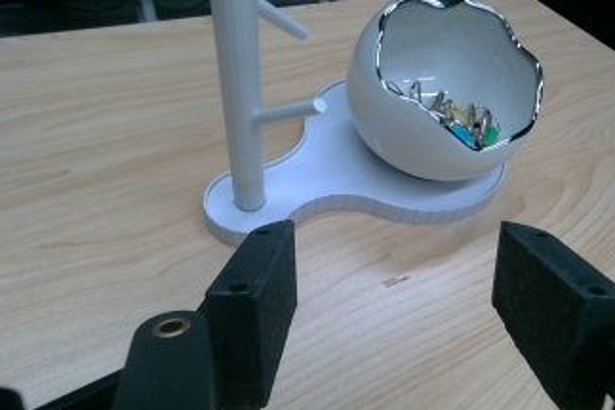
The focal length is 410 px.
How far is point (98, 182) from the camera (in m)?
0.28
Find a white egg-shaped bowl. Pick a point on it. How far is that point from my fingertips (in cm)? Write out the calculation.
Where the fingertips would meet: at (391, 256), depth ≈ 11.4 cm
White egg-shaped bowl: at (440, 42), depth ≈ 32.5 cm
Forward = object depth - fingertip depth = 32.5 - 11.4 = 21.1 cm
Right of the fingertips ≈ 5.7 cm
Down from the fingertips ≈ -15.4 cm
Distance = √(forward² + right² + down²) = √(21.1² + 5.7² + (-15.4)²) = 26.7 cm
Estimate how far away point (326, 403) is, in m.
0.22
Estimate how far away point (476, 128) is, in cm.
32.5
